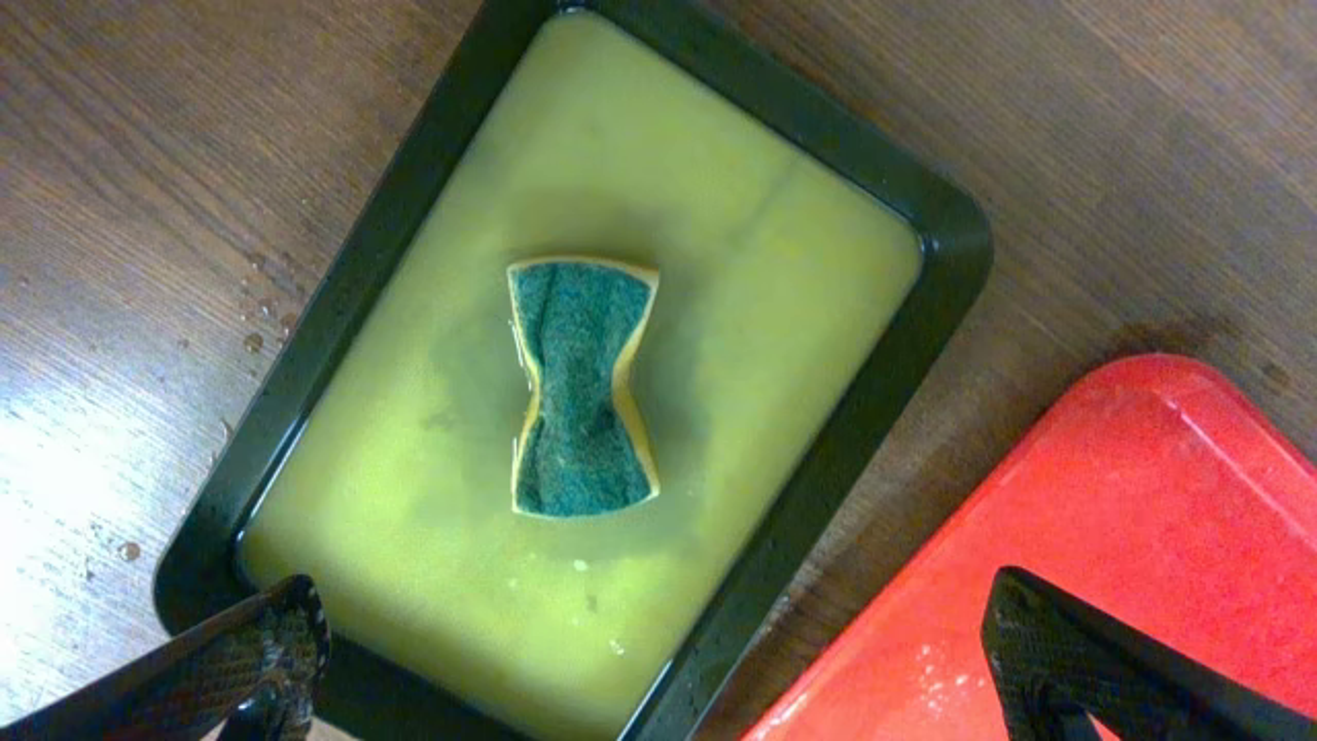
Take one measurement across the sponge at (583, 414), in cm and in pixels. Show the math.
Actual size: about 9.0 cm
Edge pixels: (583, 258), (583, 515)
Apparent size = 515 - 258 = 257 px
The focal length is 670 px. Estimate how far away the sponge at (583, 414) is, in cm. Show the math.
Depth = focal length * actual size / apparent size = 670 * 9.0 / 257 = 23.5 cm
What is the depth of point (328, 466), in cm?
25.6
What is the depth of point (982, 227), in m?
0.225
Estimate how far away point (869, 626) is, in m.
0.281
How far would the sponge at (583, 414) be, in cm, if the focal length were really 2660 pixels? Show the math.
Depth = focal length * actual size / apparent size = 2660 * 9.0 / 257 = 93.2 cm
